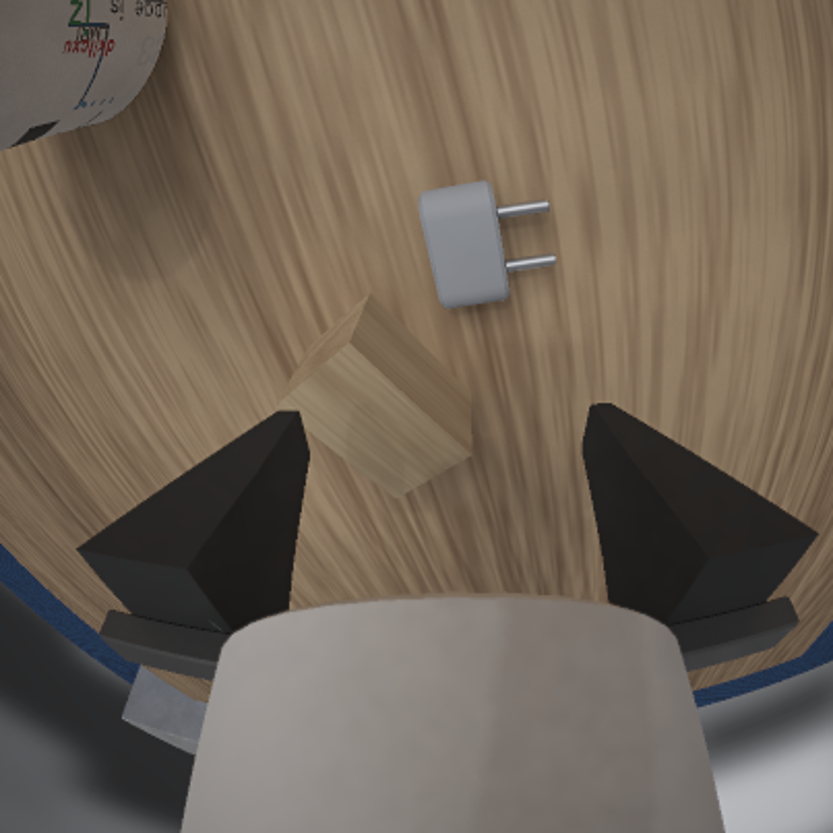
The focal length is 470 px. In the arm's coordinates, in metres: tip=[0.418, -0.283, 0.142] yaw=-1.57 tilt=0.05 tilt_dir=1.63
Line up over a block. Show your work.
Block: at (381, 399)
Going straight down, the gripper lands at: (451, 307)
Offset right in the picture ≈ -0.023 m
Offset up in the picture ≈ -0.023 m
Picture right, in the arm's axes = (cos(yaw), sin(yaw)) = (cos(-1.57), sin(-1.57)) = (0.001, -1.000)
Picture up, in the arm's axes = (-sin(yaw), cos(yaw)) = (1.000, 0.001)
Move = offset right × picture right + offset up × picture up = -0.023 × (0.001, -1.000) + (-0.023) × (1.000, 0.001) = (-0.023, 0.023) m
Target = tip + move = (0.418, -0.283) + (-0.023, 0.023) = (0.395, -0.260) m
Length of the move = √((-0.023)² + 0.023²) = 0.033 m
Lined up to begin with (within 0.02 m)? 0.033 ≥ 0.02, so no
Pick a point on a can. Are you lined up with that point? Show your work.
Can: at (27, 89)
Going straight down, the gripper lands at: (451, 307)
Offset right in the picture ≈ -0.105 m
Offset up in the picture ≈ 0.092 m
Picture right, in the arm's axes = (cos(yaw), sin(yaw)) = (cos(-1.57), sin(-1.57)) = (0.001, -1.000)
Picture up, in the arm's axes = (-sin(yaw), cos(yaw)) = (1.000, 0.001)
Move = offset right × picture right + offset up × picture up = -0.105 × (0.001, -1.000) + 0.092 × (1.000, 0.001) = (0.092, 0.105) m
Target = tip + move = (0.418, -0.283) + (0.092, 0.105) = (0.510, -0.178) m
Length of the move = √(0.092² + 0.105²) = 0.140 m
Lined up (within 0.02 m)? 0.140 ≥ 0.02, so no
